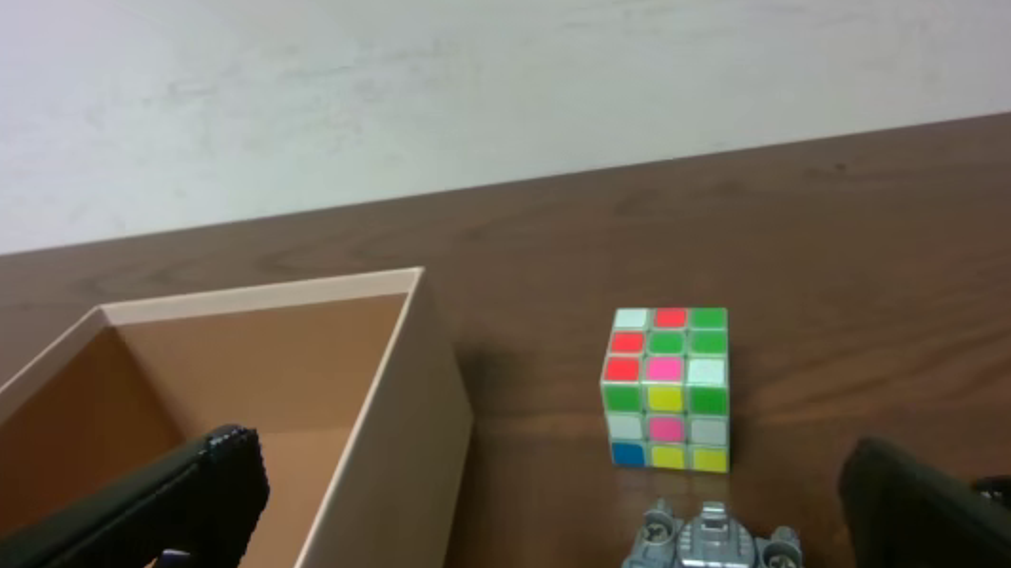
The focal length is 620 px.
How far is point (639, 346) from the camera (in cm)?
28.8
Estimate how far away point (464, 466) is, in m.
0.318
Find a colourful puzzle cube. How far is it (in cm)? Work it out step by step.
Location: (667, 354)
Edges: (665, 308), (665, 468)
Size in the image = 468 − 308 = 160 px
True size ≈ 7.6 cm
Distance from the camera = focal length × true size / size in the image = 620 × 7.6 / 160 = 29.4 cm
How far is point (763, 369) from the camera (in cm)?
33.7
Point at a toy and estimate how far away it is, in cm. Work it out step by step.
Location: (696, 561)
Edges: (633, 549), (801, 549)
Size in the image = 801 − 633 = 168 px
True size ≈ 5.2 cm
Distance from the camera = focal length × true size / size in the image = 620 × 5.2 / 168 = 19.2 cm
